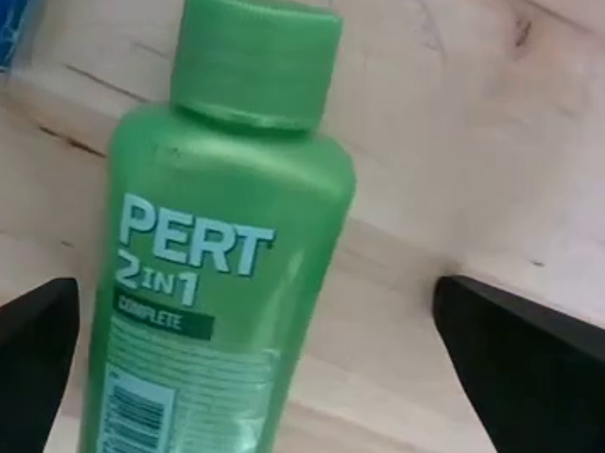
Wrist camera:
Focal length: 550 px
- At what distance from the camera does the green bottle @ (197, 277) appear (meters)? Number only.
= 0.076
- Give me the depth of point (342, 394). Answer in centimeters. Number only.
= 11.8
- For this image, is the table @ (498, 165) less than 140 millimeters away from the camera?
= Yes.
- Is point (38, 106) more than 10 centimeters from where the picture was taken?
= No.
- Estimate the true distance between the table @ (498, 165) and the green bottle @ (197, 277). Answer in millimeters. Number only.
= 56
